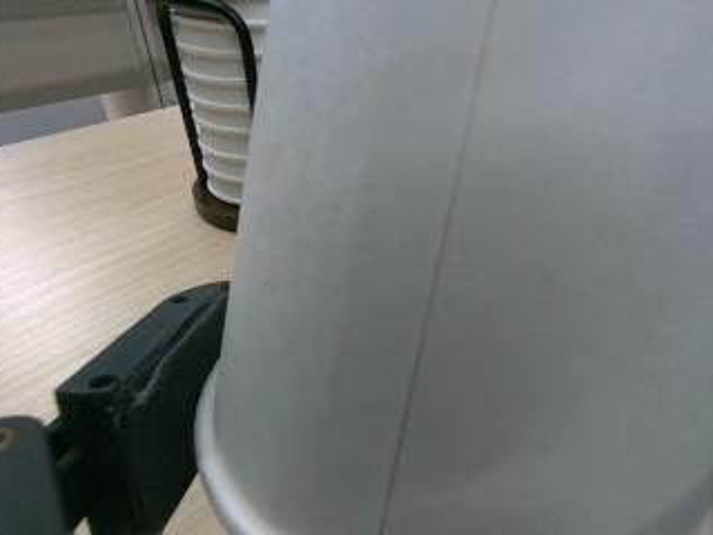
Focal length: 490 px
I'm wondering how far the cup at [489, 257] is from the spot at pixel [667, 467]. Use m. about 0.035 m
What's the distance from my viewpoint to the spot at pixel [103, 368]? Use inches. about 2.7 in
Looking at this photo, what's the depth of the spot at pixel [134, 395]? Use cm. about 6.7 cm
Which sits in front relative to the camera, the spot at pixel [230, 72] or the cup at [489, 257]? the cup at [489, 257]
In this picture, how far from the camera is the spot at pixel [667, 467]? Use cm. about 5.4 cm
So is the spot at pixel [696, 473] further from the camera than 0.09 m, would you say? no
